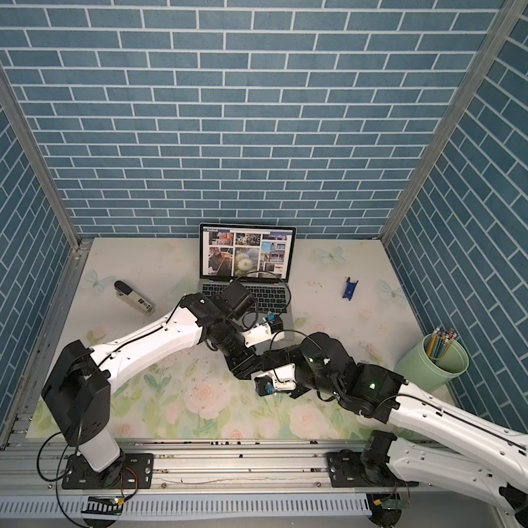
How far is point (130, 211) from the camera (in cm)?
116.3
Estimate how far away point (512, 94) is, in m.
0.732
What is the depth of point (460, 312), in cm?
88.9
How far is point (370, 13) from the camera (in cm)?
72.9
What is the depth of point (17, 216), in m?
0.920
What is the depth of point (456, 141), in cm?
90.7
